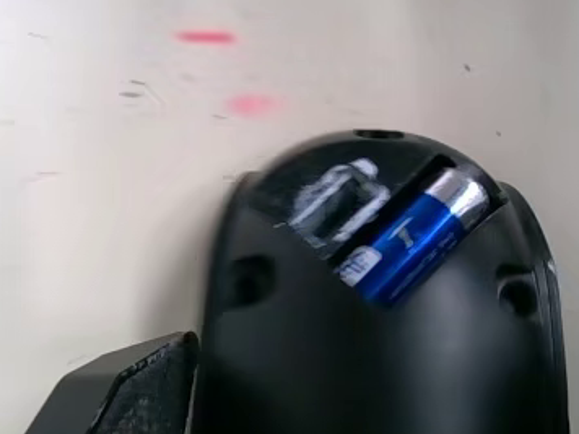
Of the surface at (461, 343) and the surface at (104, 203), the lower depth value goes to the surface at (461, 343).
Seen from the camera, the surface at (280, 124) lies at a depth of 5.5 in.
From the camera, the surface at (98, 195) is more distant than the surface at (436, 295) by 1.3 in.
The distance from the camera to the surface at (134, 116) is 5.6 in.
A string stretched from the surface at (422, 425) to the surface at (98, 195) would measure 3.1 in.
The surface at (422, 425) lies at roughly 3.6 in from the camera.
